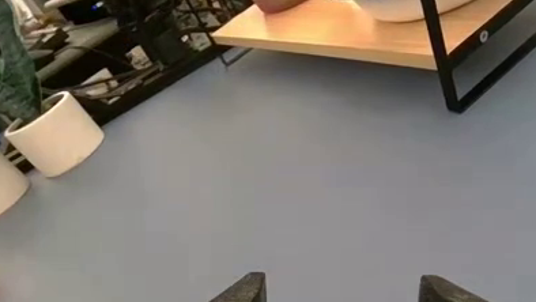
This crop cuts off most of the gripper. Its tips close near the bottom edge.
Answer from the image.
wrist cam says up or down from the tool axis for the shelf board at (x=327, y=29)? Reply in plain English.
The answer is up.
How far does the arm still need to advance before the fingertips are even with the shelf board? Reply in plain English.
Approximately 35.8cm.
